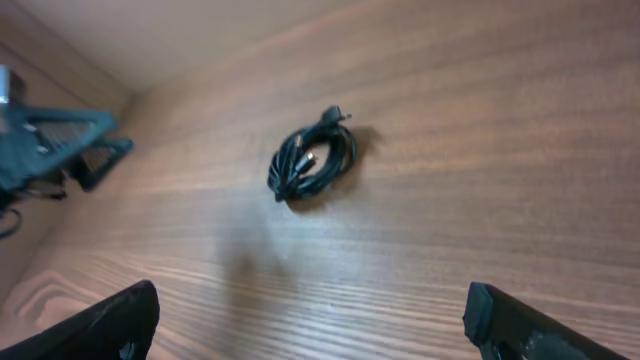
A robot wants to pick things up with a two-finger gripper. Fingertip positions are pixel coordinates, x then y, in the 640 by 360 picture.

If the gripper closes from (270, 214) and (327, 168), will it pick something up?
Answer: No

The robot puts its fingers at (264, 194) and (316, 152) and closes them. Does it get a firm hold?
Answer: Yes

